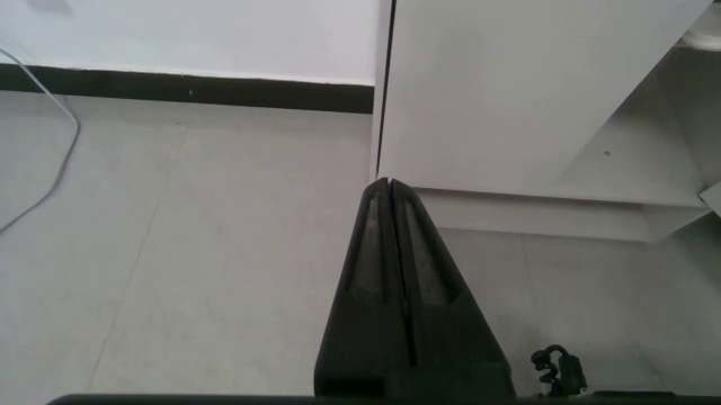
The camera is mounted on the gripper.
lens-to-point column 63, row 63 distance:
755 mm
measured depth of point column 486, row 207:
689 mm
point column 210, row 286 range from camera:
631 mm
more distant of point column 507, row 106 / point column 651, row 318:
point column 651, row 318
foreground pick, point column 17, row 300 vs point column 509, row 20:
point column 509, row 20
